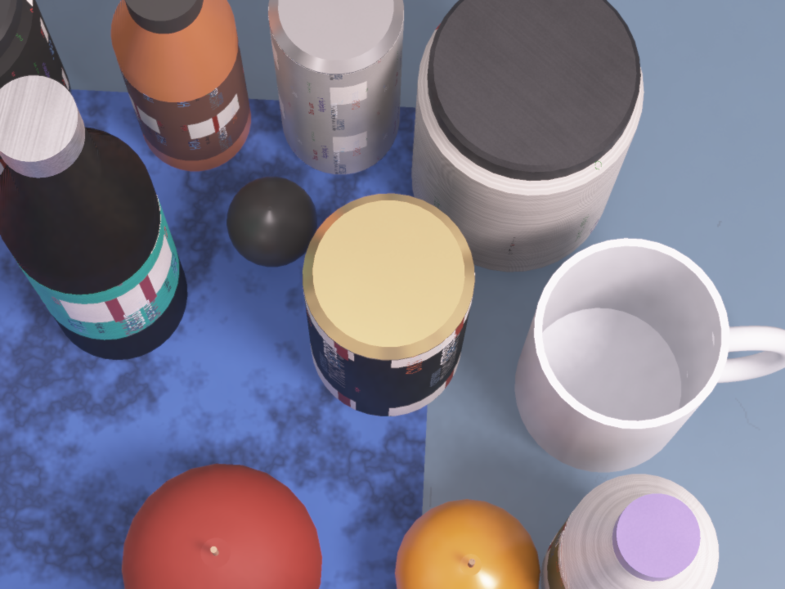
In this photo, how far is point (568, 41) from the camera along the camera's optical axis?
0.742m

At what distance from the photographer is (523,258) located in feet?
2.741

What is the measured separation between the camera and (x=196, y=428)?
84.4 cm

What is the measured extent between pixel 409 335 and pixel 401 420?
0.122 meters

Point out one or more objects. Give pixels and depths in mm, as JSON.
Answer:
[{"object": "can", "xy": [338, 79], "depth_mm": 753}, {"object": "jar", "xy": [525, 123], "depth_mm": 733}]

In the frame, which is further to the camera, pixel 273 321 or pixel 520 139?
pixel 273 321

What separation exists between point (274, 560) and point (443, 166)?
0.555 feet

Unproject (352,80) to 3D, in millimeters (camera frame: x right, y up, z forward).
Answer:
(-16, 84, 756)

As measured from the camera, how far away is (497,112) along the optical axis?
734 mm

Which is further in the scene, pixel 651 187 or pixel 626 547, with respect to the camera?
pixel 651 187

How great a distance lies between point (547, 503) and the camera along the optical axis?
83.9 cm

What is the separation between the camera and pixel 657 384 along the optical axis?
2.784 ft

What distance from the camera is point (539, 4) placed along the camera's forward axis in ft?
2.445

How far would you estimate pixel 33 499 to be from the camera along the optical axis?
83.5cm

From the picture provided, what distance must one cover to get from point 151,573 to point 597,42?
27.1 cm

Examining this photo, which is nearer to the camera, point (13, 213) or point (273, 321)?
point (13, 213)

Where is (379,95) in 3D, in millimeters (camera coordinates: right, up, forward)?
(-5, 81, 788)

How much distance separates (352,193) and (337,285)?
143 millimetres
